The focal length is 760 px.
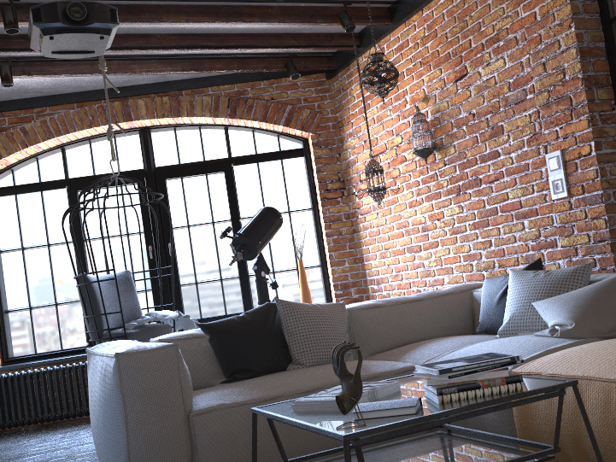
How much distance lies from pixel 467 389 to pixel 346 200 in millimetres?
4538

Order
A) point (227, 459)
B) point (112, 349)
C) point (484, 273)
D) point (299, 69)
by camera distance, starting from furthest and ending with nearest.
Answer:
1. point (299, 69)
2. point (484, 273)
3. point (112, 349)
4. point (227, 459)

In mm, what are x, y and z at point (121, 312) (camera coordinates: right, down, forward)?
(-1165, 508, 4743)

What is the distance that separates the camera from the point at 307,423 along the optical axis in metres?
2.12

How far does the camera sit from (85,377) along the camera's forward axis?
6.32 meters

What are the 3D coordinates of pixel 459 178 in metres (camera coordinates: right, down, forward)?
(1.01, -0.35, 5.04)

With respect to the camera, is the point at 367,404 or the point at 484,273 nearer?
the point at 367,404

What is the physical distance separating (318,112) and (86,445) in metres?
3.38

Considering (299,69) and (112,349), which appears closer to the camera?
(112,349)

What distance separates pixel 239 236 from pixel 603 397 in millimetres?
3503

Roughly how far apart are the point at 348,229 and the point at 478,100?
2142mm

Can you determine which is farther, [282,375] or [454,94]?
[454,94]

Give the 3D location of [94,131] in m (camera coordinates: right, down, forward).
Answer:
(-1.84, -0.86, 6.57)

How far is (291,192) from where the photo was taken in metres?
44.7

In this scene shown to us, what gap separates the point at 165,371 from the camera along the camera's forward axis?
9.95ft

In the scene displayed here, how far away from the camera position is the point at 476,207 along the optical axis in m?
4.90

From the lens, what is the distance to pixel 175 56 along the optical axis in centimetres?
591

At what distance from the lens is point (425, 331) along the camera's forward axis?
168 inches

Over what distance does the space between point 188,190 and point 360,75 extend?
3947 centimetres

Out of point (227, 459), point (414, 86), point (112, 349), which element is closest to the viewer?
point (227, 459)

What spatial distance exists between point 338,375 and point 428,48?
3679 mm

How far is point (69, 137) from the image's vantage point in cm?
654

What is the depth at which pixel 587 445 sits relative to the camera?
2501 millimetres
